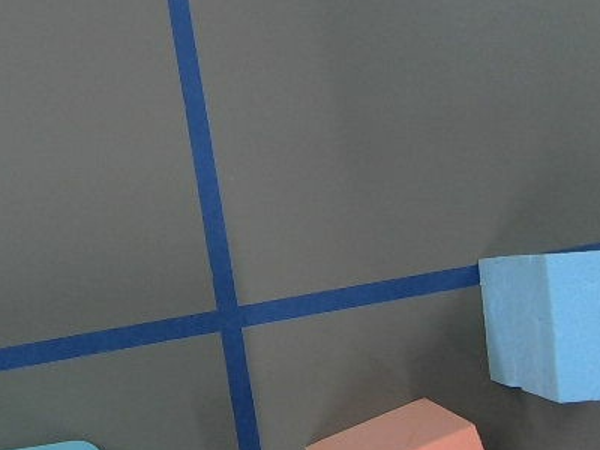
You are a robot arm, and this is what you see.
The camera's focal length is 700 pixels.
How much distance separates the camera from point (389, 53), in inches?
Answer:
About 13.7 in from the camera.
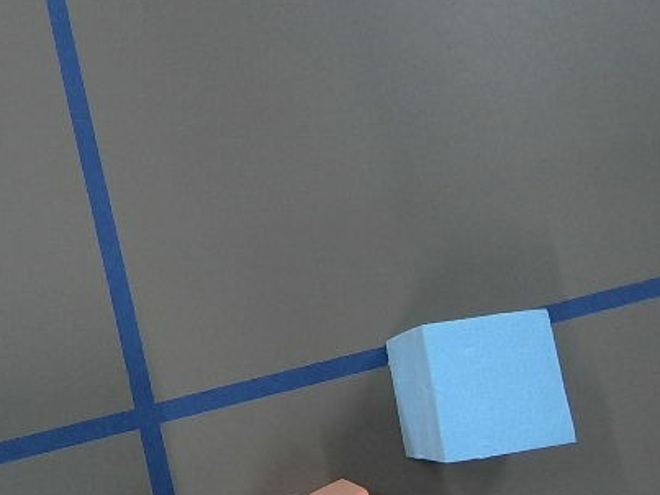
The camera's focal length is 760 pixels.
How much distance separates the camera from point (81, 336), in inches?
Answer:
About 14.4 in from the camera.
